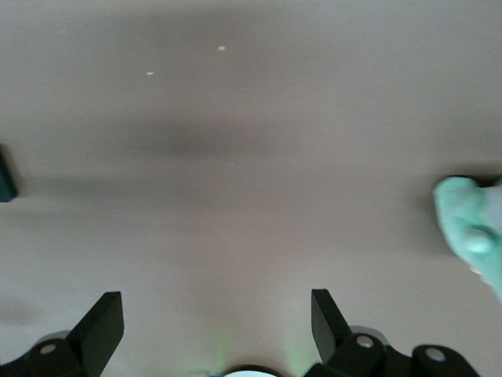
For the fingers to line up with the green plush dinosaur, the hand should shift 9.7in to the right.
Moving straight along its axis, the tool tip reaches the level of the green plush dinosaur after 6.4in.
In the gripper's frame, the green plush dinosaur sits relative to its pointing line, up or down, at 0.5in up.
